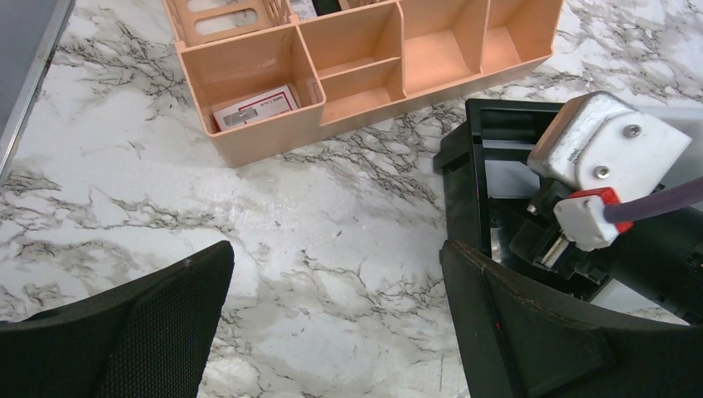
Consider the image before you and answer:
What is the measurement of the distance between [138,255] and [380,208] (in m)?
0.211

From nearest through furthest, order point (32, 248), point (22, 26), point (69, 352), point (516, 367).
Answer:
point (69, 352) < point (516, 367) < point (32, 248) < point (22, 26)

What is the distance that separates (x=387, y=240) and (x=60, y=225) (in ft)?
0.895

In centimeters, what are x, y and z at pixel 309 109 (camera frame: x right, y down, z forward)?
(-3.1, -6.5, 24.9)

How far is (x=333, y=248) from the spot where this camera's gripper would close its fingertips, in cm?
17.6

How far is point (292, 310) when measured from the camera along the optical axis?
310mm

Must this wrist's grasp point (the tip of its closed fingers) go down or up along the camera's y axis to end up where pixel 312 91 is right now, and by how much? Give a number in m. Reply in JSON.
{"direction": "up", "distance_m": 0.104}

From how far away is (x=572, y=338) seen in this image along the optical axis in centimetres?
6.3

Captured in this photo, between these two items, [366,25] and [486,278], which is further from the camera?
[366,25]

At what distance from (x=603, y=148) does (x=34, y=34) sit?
43.1 centimetres

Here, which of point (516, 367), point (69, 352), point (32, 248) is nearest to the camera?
point (69, 352)

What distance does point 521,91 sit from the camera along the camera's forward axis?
0.383 metres

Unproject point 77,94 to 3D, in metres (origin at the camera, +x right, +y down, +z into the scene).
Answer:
(-0.238, -0.094, 0.305)

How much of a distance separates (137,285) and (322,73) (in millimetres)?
277

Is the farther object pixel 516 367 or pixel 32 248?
pixel 32 248

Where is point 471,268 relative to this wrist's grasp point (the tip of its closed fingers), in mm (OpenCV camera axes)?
(45, 2, -33)

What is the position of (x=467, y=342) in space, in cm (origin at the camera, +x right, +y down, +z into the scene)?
(3.8, 4.6, 12.0)

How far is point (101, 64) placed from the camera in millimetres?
312

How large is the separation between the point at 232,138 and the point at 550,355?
22.8 centimetres

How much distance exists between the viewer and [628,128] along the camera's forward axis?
5.74 inches

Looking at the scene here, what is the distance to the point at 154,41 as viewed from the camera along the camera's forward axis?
322mm

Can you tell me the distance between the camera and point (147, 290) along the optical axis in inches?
3.55

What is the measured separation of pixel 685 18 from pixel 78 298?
2.343 feet

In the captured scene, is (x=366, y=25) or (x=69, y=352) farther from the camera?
(x=366, y=25)

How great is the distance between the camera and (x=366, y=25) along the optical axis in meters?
0.288

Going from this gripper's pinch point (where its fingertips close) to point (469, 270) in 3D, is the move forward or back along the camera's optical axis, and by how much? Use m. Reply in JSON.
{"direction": "back", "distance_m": 0.032}

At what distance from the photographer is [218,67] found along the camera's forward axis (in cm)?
27.2
